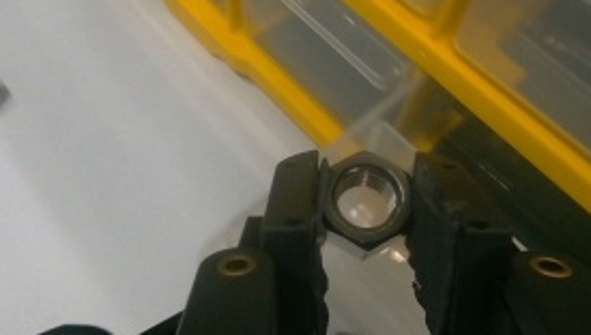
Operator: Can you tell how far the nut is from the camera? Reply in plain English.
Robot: Around 9 cm.
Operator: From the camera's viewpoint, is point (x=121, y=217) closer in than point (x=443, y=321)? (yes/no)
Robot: No
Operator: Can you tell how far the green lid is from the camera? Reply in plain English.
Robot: This image doesn't seem to have a green lid in it.
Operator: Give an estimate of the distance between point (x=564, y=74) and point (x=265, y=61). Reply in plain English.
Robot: It's about 17 cm.
